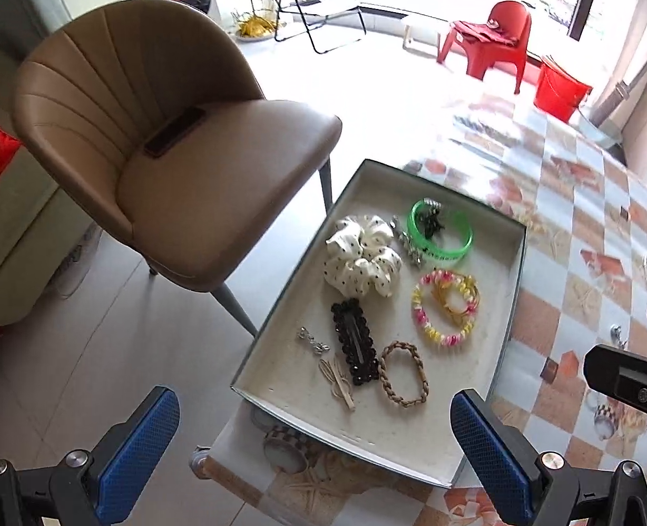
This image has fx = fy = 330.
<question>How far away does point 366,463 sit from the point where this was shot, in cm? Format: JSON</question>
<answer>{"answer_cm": 24.6}</answer>
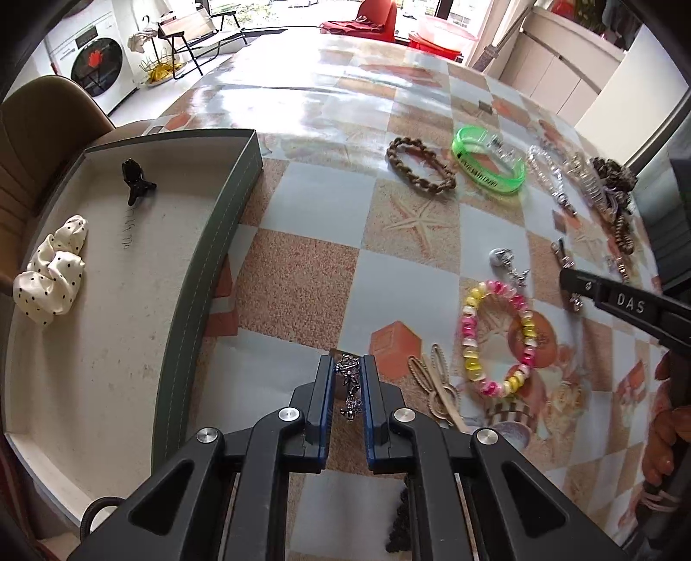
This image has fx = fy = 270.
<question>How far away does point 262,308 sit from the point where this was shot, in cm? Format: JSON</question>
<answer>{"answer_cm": 14.4}</answer>
